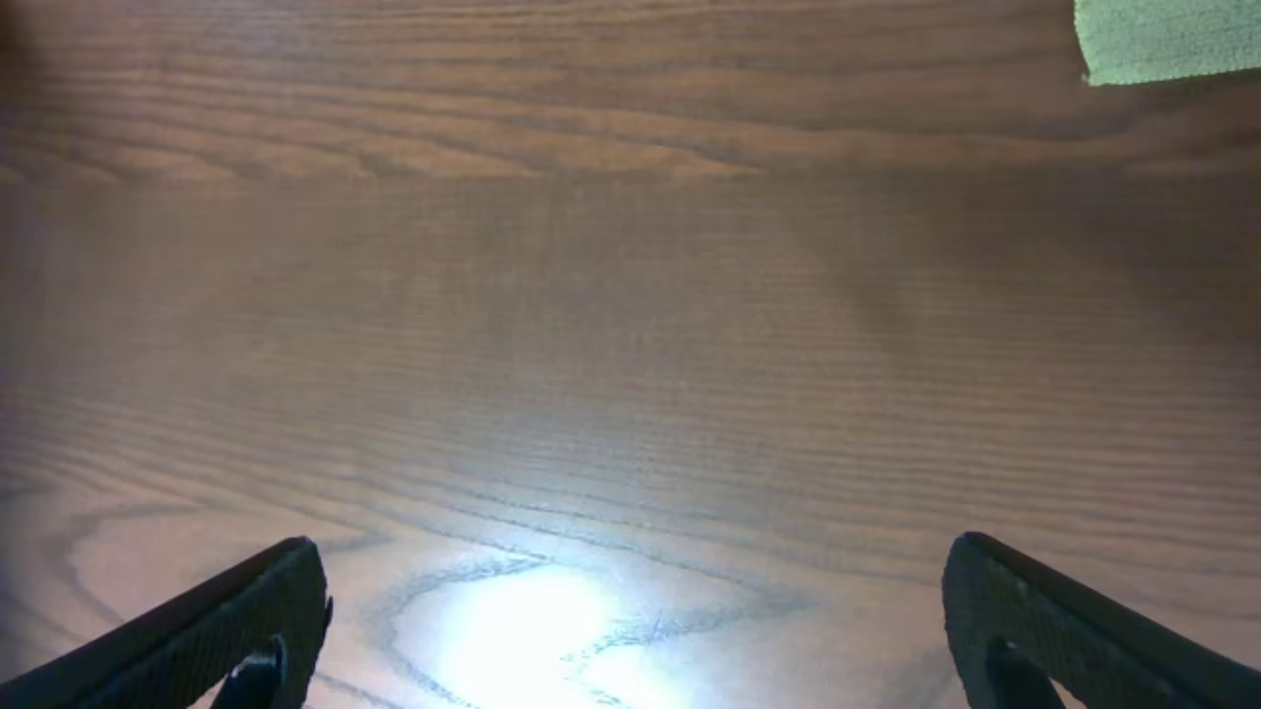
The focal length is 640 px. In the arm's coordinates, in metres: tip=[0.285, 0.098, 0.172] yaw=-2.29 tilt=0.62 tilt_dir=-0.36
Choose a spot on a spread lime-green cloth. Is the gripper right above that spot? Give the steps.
Spread lime-green cloth: at (1163, 36)
Spot straight below the gripper: (730, 495)
Offset right in the picture: about 0.169 m
Offset up in the picture: about 0.177 m
Picture right, in the arm's axes = (cos(yaw), sin(yaw)) = (cos(-2.29), sin(-2.29)) = (-0.659, -0.752)
Picture up, in the arm's axes = (-sin(yaw), cos(yaw)) = (0.752, -0.659)
Move = offset right * picture right + offset up * picture up = 0.169 * (-0.659, -0.752) + 0.177 * (0.752, -0.659) = (0.022, -0.244) m
Target = tip + move = (0.285, 0.098) + (0.022, -0.244) = (0.307, -0.146) m
Length of the move = sqrt(0.022^2 + (-0.244)^2) = 0.245 m
Lined up (within 0.02 m)? 0.245 >= 0.02, so no
